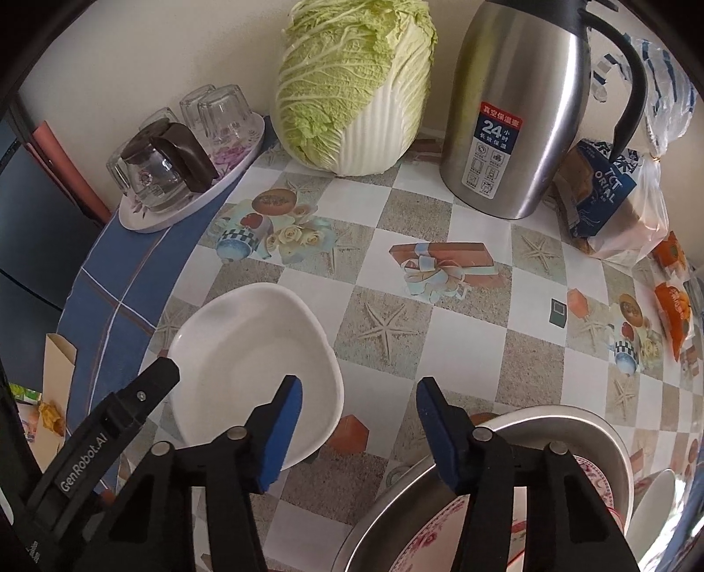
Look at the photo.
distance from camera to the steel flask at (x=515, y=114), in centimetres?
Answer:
About 13.8cm from the camera.
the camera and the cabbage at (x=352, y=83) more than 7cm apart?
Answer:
yes
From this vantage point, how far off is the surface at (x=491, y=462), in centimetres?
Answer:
Looks like 6.1cm.
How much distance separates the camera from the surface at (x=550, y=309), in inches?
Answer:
The camera is 7.8in from the surface at (x=550, y=309).
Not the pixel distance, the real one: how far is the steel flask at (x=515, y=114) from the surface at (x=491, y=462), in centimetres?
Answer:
approx 22.3cm
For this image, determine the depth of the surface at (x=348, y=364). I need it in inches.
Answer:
It's 7.7in away.
